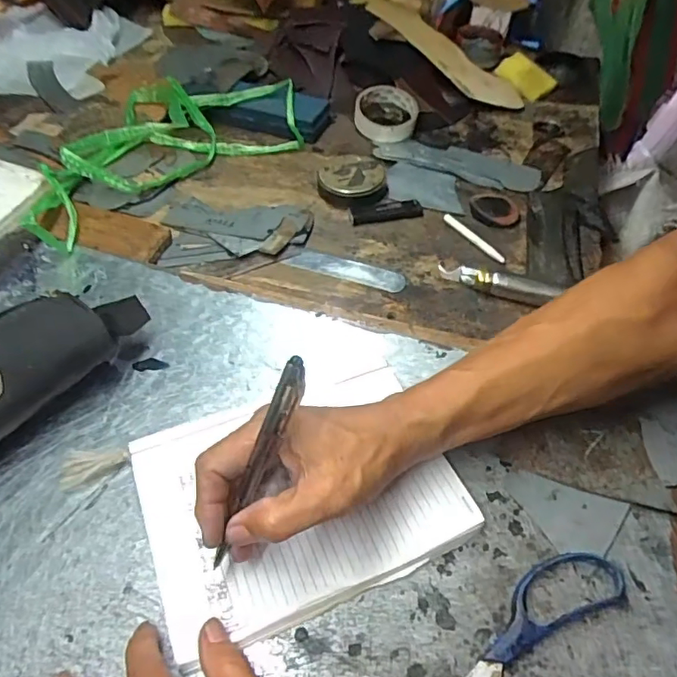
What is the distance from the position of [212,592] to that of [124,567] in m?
0.061

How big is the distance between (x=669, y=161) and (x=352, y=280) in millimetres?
1733

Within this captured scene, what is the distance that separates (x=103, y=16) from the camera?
0.849 metres

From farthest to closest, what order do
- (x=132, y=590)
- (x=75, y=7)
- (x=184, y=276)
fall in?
(x=75, y=7), (x=184, y=276), (x=132, y=590)

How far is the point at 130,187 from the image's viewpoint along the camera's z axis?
1.961 feet

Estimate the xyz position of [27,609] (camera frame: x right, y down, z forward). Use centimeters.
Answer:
(-18.4, 16.1, 32.0)

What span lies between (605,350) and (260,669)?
0.275 meters

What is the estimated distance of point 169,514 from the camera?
35.1 cm

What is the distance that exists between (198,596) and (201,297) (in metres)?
0.252

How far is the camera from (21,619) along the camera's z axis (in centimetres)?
31.7

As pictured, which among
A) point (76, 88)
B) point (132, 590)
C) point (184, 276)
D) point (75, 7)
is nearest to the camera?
point (132, 590)

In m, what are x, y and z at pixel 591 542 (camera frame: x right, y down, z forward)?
(0.159, 0.128, 0.339)

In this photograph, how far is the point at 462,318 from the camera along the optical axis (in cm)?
50.3

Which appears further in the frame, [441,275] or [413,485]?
[441,275]

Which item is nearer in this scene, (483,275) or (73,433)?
(73,433)

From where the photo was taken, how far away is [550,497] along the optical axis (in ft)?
1.181

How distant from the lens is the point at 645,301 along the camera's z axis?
1.090 feet

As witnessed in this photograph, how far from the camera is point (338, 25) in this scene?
795 millimetres

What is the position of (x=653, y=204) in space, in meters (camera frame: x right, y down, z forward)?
(0.505, -0.214, 0.867)

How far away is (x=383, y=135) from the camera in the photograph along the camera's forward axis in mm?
721

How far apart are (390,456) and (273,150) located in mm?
489

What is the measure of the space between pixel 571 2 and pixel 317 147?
0.632 m

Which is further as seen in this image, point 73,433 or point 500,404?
point 73,433
